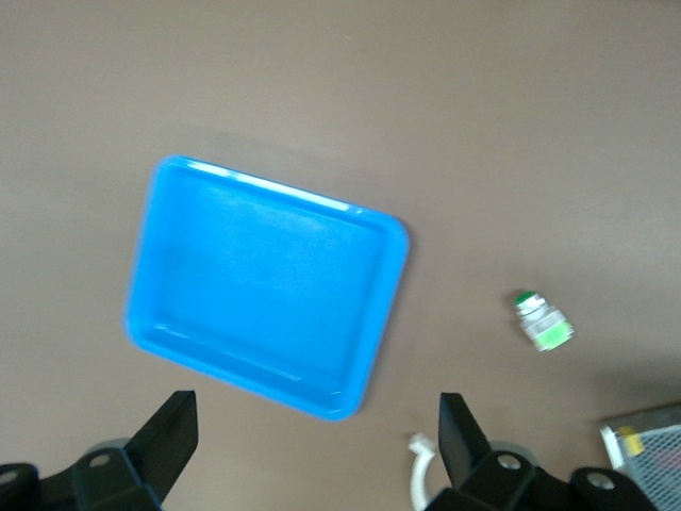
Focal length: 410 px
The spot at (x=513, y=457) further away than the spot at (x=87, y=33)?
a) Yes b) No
b
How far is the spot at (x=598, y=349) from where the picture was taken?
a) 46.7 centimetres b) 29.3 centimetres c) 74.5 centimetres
a
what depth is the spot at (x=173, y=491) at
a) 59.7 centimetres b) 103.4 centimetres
a
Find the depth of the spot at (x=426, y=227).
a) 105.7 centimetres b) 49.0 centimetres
b
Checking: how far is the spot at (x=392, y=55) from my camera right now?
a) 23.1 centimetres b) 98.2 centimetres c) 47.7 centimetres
c
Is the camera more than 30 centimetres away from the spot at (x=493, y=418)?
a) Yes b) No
a
